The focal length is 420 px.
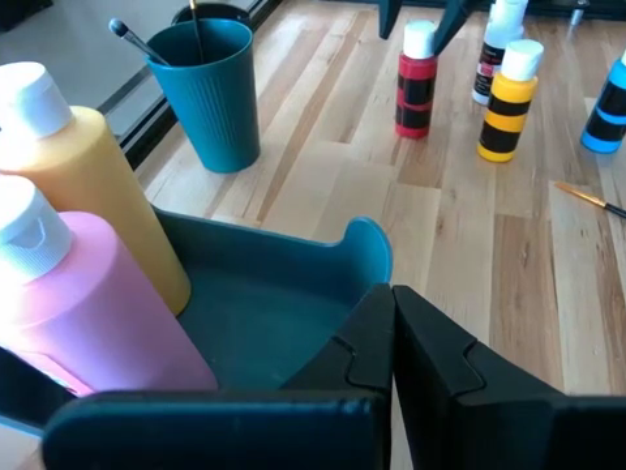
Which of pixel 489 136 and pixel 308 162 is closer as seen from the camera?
pixel 489 136

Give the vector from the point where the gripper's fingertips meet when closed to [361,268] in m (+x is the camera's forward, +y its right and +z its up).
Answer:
(0.134, 0.008, 0.001)

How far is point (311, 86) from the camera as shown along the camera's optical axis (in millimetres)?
475

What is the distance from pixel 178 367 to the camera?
7.92 inches

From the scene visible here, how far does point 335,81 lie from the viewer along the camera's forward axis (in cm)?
47.7

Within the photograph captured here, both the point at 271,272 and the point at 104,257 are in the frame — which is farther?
the point at 271,272

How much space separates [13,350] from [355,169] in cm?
28.2

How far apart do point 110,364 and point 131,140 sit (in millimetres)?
291

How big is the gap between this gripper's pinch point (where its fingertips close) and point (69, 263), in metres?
0.107

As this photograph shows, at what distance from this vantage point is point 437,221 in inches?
12.83

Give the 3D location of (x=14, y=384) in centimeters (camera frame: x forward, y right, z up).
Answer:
(24.0, -15.9, -8.0)

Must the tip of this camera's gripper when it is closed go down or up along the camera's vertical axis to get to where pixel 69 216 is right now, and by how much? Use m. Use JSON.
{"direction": "up", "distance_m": 0.027}

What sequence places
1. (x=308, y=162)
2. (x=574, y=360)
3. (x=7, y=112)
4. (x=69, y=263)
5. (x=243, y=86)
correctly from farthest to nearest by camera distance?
(x=308, y=162) → (x=243, y=86) → (x=574, y=360) → (x=7, y=112) → (x=69, y=263)

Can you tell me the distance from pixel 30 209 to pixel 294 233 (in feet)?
0.698

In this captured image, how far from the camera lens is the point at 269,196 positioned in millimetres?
362

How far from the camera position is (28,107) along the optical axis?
0.179m

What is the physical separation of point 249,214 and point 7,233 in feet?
0.742

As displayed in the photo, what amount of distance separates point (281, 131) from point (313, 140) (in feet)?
0.121

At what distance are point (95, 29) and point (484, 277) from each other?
326.7 centimetres

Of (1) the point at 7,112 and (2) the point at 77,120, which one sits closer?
(1) the point at 7,112

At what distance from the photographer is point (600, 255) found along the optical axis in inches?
11.33

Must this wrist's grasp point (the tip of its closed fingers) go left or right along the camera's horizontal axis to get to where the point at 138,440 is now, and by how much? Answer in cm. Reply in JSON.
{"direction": "left", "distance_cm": 3.5}

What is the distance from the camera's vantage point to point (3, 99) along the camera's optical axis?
0.577ft

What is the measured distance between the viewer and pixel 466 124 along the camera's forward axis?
1.329 ft

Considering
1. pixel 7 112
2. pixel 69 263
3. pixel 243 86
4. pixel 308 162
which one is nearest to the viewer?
pixel 69 263

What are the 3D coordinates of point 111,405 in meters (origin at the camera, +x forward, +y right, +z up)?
(0.036, -0.016, -0.014)

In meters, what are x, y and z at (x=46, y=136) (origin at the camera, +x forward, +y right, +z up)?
(0.188, -0.112, 0.041)
